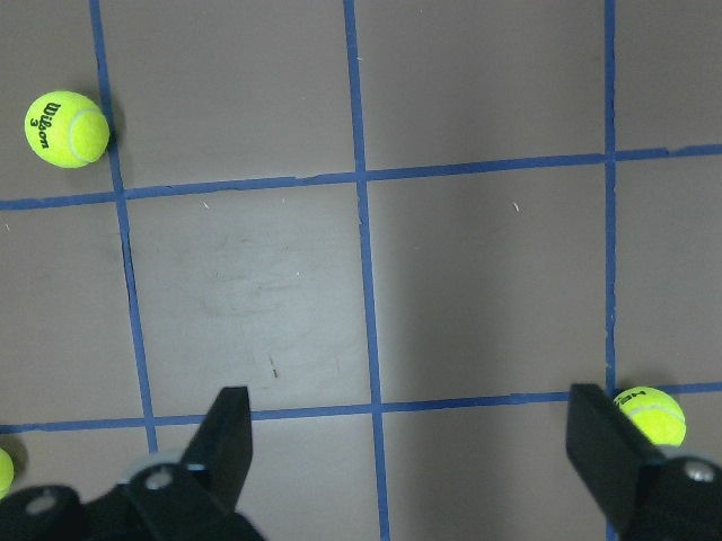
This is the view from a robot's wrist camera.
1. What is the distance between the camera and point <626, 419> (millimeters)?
I'd say 121 millimeters.
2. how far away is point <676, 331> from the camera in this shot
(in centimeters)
Approximately 53.2 centimeters.
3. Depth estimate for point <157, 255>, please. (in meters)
It's about 0.532 meters away.
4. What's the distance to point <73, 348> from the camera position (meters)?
I'd estimate 0.548 meters.
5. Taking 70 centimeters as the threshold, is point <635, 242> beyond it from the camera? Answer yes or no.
No.
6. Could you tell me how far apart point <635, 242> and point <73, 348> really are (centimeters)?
It's about 58.1 centimeters.
